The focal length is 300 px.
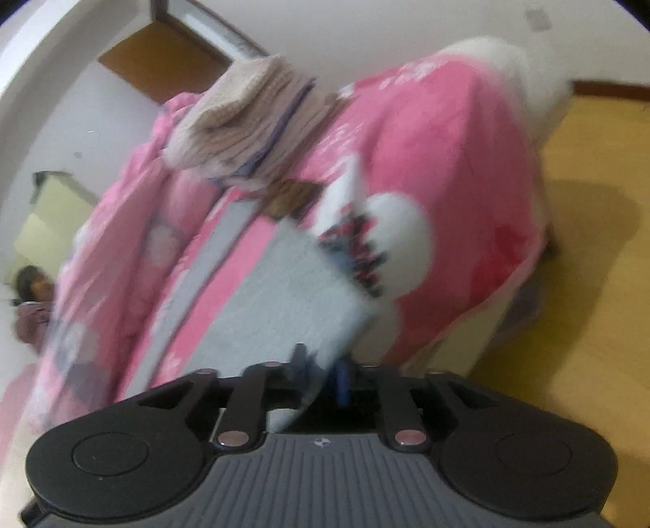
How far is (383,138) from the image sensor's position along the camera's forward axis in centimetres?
30.2

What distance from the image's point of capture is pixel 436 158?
27.0 centimetres

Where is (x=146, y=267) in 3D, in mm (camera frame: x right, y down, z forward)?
(-534, -33, 810)

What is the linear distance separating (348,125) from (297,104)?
14.7 cm

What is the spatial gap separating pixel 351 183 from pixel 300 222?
80mm

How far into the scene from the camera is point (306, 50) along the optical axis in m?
1.41

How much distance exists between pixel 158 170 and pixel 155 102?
69.25 inches

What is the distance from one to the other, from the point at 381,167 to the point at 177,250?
760 mm

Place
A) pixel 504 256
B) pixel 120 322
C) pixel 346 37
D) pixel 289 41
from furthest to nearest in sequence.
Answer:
pixel 289 41, pixel 346 37, pixel 120 322, pixel 504 256

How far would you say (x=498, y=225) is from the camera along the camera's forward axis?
30.4cm

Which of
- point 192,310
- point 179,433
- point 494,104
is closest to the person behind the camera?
point 179,433

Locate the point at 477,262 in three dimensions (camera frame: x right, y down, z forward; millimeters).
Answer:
(167, -17, 299)

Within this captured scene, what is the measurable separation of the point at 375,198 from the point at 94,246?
78.5cm

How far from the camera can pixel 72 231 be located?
175.3cm

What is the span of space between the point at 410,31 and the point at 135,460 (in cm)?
145.7

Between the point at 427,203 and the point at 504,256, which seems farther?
the point at 504,256

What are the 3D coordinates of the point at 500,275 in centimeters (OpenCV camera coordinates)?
(21.4, -0.3, 32.2)

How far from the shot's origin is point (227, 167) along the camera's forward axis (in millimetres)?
442

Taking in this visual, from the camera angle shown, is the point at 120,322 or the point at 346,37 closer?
the point at 120,322

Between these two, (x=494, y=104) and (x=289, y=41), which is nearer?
(x=494, y=104)

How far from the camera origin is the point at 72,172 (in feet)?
6.26

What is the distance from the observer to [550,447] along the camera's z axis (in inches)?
1.70

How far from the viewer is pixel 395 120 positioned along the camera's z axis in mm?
302
